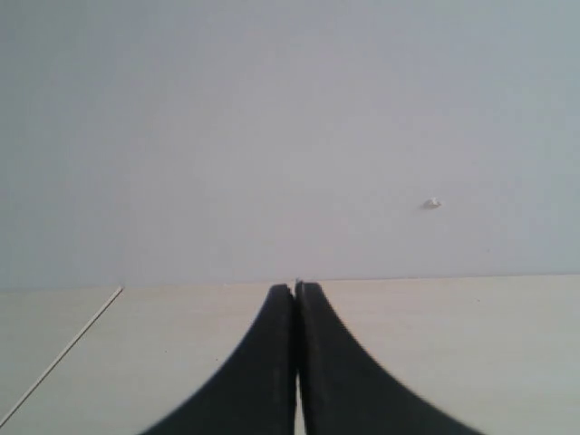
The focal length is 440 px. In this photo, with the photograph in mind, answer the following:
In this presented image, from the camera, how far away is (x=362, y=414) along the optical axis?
6.2 cm

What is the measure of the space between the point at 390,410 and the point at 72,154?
71.9 cm

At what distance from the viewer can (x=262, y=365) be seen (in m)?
0.078

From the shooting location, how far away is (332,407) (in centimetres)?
6.4

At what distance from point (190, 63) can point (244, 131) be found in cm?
11.8

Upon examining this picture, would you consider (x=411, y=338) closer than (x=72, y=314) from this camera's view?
Yes

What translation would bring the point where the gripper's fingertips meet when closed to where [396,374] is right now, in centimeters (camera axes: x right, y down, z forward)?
(12.0, 16.7, 38.5)

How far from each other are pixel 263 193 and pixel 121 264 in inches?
10.90

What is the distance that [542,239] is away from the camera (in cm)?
68.1

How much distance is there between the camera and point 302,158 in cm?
66.3

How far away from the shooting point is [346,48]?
60.0 cm

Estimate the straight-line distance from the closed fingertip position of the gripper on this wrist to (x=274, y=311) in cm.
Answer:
2.2

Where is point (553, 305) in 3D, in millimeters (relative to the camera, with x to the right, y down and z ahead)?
(361, 148, 614)

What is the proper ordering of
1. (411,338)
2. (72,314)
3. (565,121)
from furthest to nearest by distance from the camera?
(72,314) → (565,121) → (411,338)

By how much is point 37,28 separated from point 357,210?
20.55 inches

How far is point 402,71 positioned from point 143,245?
1.589 feet

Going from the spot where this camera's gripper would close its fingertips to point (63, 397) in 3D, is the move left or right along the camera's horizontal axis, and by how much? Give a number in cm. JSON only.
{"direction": "left", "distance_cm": 25.7}

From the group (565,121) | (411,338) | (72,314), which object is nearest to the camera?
(411,338)

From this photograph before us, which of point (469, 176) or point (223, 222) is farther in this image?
point (223, 222)

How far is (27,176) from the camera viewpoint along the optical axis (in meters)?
0.706

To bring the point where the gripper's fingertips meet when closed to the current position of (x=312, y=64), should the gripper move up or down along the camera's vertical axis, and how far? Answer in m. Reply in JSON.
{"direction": "up", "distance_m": 0.213}

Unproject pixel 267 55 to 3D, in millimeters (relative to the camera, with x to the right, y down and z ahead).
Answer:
(-28, -194, 611)

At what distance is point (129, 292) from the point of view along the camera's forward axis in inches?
29.87

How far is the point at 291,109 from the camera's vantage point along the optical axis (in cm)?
63.7

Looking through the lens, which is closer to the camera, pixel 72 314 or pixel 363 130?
pixel 363 130

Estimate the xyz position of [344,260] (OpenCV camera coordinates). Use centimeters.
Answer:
(9.1, 10.2, 72.0)

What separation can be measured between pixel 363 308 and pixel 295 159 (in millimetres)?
240
